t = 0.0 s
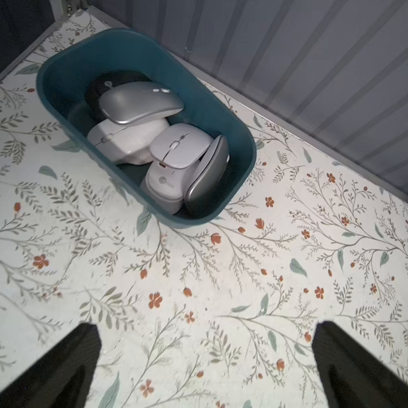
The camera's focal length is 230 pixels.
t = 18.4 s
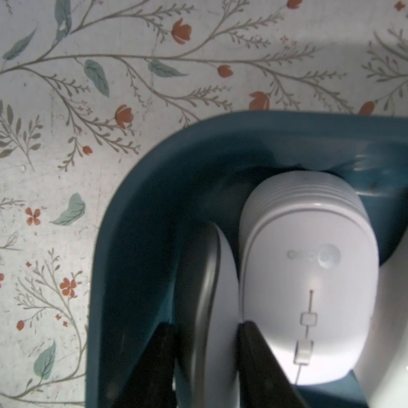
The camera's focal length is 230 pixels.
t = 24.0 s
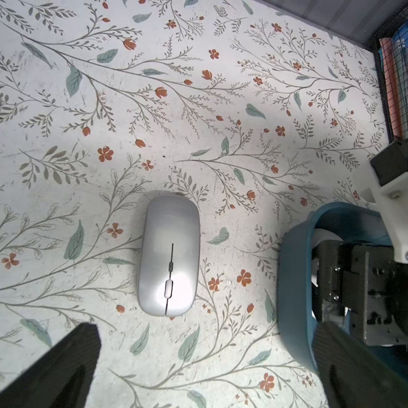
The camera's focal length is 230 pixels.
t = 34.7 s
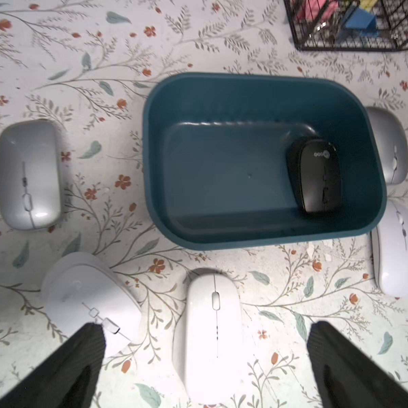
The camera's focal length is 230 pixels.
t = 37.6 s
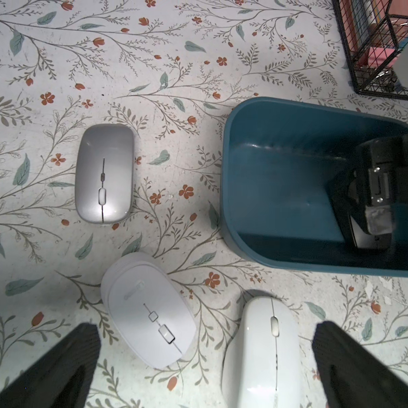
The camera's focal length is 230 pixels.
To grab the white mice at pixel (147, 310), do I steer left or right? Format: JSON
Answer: {"answer": "left"}
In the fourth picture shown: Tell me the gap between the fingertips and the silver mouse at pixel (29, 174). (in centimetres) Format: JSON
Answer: {"answer_cm": 22.2}
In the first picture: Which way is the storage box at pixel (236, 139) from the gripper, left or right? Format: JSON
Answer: {"answer": "right"}
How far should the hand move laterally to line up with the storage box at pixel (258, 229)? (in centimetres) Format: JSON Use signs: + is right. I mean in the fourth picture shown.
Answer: {"right_cm": 6.5}
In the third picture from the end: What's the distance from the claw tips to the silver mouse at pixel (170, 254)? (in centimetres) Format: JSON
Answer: {"answer_cm": 12.1}
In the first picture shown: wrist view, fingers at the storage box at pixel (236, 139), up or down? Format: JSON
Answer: {"answer": "up"}
